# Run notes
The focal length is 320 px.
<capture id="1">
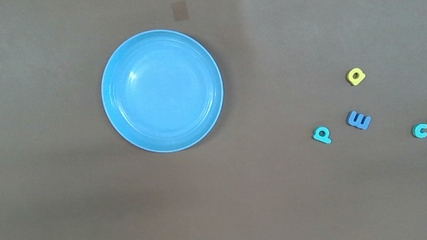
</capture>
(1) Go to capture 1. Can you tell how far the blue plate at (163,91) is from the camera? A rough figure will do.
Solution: 0.54 m.
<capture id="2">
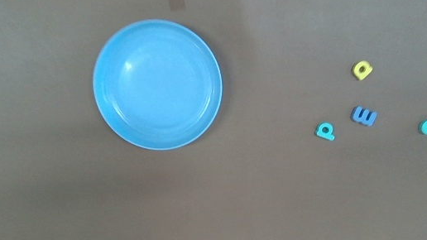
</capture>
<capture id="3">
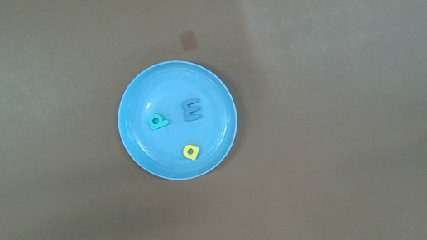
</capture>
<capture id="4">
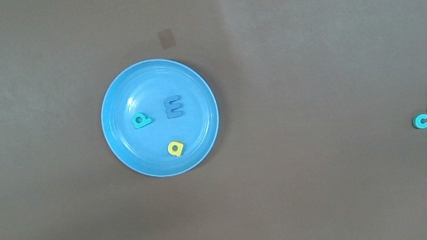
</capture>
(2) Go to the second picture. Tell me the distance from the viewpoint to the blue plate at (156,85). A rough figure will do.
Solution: 0.51 m.
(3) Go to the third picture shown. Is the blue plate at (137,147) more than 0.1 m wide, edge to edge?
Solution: Yes.
